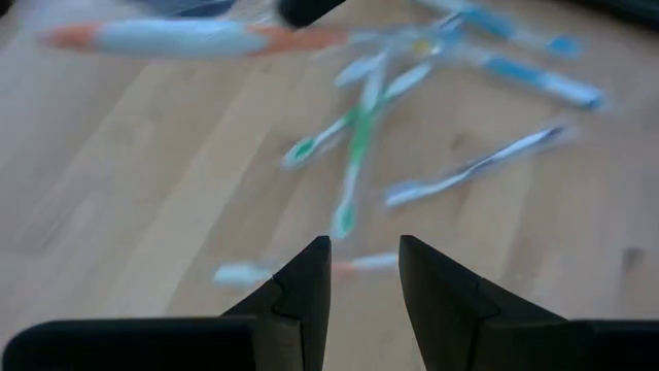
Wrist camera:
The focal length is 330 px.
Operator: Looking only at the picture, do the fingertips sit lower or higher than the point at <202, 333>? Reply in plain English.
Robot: The fingertips are higher in the picture.
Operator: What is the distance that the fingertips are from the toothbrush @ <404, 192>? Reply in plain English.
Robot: Something like 18.6 cm.
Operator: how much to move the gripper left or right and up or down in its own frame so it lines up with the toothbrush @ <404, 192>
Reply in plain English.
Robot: Shift 5.1 cm right and 4.6 cm down.
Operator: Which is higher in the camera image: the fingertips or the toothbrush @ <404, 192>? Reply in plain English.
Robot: The toothbrush @ <404, 192> is higher in the camera image.
